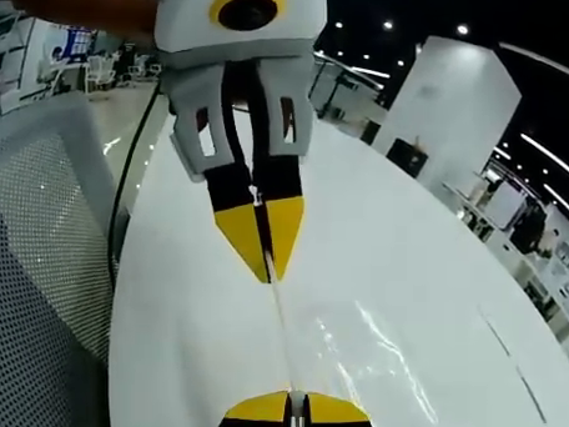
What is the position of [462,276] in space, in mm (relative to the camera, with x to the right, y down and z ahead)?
(409, 127, 494)

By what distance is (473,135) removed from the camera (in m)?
2.17

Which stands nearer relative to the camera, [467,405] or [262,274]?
[262,274]

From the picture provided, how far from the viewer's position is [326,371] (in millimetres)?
196

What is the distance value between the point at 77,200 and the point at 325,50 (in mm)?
5851

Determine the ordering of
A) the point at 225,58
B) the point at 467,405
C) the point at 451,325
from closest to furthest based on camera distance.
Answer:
the point at 225,58 < the point at 467,405 < the point at 451,325

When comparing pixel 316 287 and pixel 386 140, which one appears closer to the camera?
pixel 316 287

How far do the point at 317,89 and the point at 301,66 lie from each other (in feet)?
19.07

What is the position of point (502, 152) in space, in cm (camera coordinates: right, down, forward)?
(416.0, -144.2, 377.3)

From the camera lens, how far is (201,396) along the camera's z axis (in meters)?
0.14

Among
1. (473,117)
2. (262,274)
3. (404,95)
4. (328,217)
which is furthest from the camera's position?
(404,95)

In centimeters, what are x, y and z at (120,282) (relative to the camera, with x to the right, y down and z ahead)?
(-14.6, 5.4, 19.6)

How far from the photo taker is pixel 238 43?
0.343 feet

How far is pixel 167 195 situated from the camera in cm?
33.5

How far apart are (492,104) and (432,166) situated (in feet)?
3.58

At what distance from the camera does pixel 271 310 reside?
0.773 ft

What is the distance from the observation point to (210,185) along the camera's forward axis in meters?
0.14

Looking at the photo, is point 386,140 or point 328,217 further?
point 386,140

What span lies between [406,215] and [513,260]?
1.78 m

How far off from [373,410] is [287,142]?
0.22 metres

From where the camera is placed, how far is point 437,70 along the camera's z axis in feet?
7.22

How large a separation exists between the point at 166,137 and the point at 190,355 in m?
0.47

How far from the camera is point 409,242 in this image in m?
0.51
